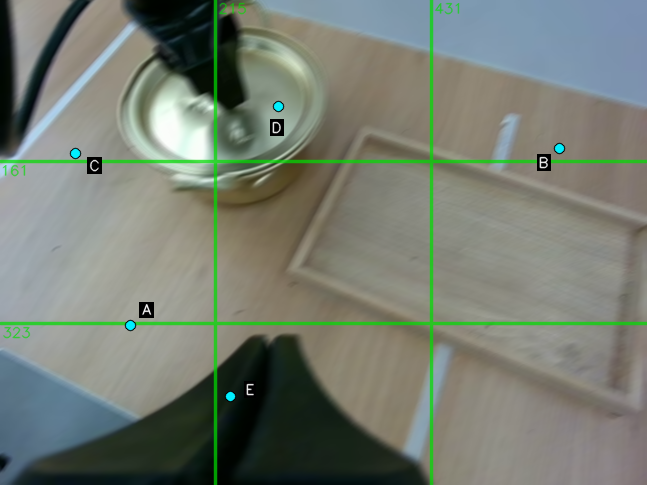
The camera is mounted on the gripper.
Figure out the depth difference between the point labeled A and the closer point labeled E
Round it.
about 11 inches
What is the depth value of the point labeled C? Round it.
about 17 inches
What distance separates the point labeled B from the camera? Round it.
about 16 inches
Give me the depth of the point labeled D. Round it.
about 14 inches
